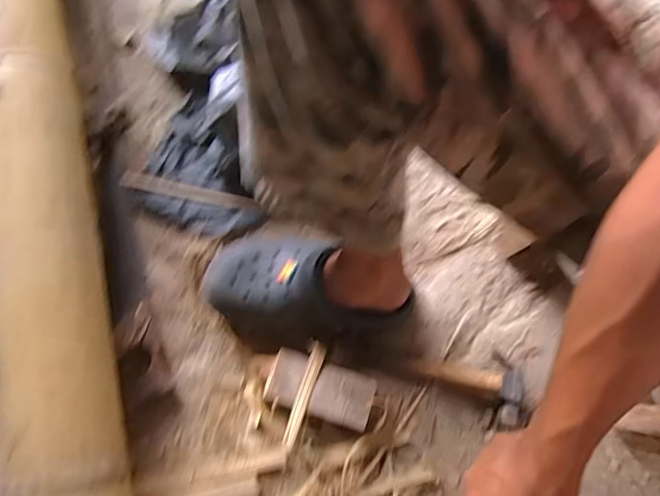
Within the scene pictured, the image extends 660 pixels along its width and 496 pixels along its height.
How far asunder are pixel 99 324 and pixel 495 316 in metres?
0.504

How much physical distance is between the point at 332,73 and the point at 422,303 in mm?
408

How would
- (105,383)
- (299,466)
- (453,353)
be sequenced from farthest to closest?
1. (453,353)
2. (299,466)
3. (105,383)

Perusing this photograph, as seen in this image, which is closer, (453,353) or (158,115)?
(453,353)

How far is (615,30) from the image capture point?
0.922ft

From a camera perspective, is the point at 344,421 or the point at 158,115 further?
the point at 158,115

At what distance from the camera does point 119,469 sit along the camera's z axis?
486 mm

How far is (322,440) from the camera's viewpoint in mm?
601

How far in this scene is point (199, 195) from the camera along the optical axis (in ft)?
2.245

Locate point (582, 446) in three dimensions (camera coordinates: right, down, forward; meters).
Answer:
(0.165, 0.130, 0.316)

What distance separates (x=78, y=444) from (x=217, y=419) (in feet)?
0.549

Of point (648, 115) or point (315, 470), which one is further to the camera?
point (315, 470)

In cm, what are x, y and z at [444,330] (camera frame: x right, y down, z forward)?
(15.7, 11.3, 66.3)

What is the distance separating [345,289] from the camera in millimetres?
584

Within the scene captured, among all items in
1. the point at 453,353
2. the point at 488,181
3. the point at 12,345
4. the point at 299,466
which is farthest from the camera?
the point at 453,353

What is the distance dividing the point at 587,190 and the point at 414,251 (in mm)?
379

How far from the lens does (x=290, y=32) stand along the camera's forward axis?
1.036 feet

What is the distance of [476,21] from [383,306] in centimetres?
39.3

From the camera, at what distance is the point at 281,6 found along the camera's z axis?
0.305m

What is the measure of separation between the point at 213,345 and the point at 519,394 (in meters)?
0.394

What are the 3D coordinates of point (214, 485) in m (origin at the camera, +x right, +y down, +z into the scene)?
(-0.134, 0.275, 0.560)

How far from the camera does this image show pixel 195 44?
692 millimetres

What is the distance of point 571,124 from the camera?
0.953 ft
